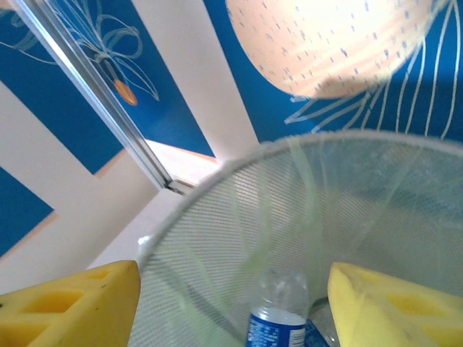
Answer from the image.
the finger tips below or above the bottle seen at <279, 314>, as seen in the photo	above
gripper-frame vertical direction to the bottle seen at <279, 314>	down
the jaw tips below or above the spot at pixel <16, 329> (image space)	above
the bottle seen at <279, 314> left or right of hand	right
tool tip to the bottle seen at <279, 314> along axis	10.4 centimetres
